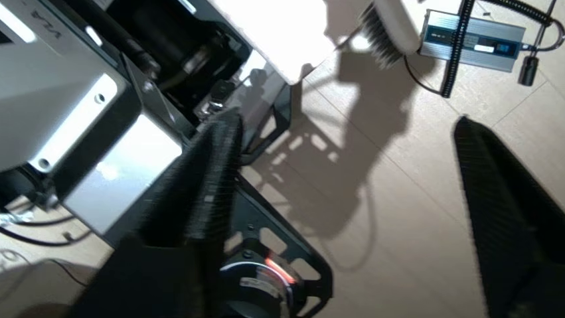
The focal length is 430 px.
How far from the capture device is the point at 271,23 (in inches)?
11.13

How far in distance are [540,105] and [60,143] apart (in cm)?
104.8

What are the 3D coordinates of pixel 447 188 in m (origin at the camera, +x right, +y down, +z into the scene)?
(0.447, 0.080, 1.141)

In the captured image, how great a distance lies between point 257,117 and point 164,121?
45.3 cm

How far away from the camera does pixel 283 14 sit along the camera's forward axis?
0.278 metres

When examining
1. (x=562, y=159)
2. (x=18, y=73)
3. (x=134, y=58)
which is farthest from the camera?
(x=562, y=159)

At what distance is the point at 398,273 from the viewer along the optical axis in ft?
4.182

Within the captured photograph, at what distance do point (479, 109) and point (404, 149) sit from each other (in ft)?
0.694

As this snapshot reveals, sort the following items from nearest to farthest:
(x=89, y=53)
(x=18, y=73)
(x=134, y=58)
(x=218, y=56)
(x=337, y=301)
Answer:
(x=18, y=73) → (x=89, y=53) → (x=134, y=58) → (x=218, y=56) → (x=337, y=301)

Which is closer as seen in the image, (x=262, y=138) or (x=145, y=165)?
(x=145, y=165)

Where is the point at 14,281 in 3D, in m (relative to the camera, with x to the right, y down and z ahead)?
(-0.900, 0.412, 1.527)

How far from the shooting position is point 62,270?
4.816ft

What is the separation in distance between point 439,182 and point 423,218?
4.73 inches

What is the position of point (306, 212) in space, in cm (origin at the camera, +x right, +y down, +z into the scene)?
(7.0, 15.2, 124.0)

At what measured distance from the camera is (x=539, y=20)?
937 millimetres

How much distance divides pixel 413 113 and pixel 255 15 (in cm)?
86.3

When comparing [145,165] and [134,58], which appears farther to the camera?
[134,58]

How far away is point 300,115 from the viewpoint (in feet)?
3.683

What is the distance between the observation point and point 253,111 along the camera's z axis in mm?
867

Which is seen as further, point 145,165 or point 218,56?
point 218,56

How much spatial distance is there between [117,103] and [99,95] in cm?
1.8

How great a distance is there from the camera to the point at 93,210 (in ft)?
1.519

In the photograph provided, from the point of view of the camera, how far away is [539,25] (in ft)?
3.095
